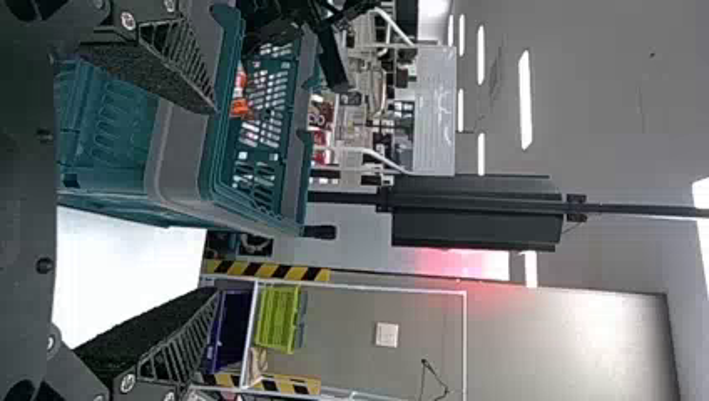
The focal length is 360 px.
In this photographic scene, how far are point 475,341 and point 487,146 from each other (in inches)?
187.10

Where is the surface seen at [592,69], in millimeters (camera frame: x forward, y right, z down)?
(3114, 2015, -1123)

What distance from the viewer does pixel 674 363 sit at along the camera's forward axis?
1924 mm

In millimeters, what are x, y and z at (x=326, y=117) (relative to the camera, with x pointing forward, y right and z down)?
(1782, -162, -398)

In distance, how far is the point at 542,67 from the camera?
416.6 centimetres

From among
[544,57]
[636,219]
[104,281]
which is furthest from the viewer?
[544,57]

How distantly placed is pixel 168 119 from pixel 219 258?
2270 mm

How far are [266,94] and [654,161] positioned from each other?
8.376 ft

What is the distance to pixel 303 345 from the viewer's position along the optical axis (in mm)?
2152

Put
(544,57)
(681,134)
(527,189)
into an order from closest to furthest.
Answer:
(527,189) → (681,134) → (544,57)

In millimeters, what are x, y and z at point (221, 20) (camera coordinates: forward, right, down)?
(331, -127, -164)

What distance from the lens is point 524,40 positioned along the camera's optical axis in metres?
4.81

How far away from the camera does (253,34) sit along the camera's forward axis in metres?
0.51

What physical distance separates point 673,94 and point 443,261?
1.71 meters

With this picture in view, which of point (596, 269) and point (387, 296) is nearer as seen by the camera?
point (387, 296)

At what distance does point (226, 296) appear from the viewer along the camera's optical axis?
1.95 m

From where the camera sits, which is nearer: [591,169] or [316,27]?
[316,27]

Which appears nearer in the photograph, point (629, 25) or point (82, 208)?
point (82, 208)

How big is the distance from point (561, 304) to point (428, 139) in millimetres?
1254

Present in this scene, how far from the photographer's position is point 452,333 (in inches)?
82.10

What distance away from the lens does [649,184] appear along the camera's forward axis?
2251 mm

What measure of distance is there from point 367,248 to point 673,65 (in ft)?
7.18

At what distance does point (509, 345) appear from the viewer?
203.5 cm
